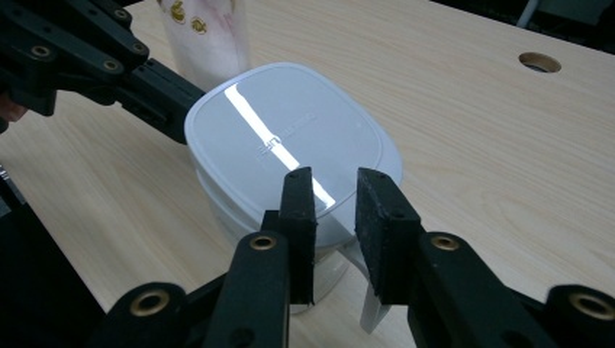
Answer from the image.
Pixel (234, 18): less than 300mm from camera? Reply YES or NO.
YES
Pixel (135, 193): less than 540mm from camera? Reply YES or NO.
YES
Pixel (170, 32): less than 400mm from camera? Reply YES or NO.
YES
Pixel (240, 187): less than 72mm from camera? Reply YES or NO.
NO
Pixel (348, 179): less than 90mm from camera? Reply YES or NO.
NO
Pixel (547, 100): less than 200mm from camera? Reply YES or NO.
NO
